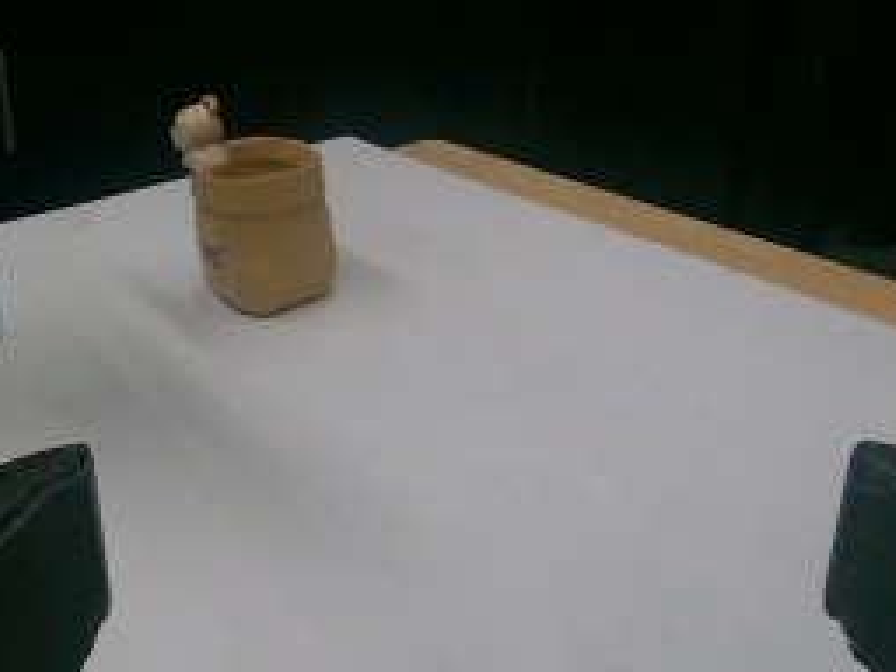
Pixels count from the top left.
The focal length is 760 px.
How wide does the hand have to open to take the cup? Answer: 0.069 m.
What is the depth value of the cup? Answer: 0.397 m.
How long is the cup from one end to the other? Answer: 0.105 m.
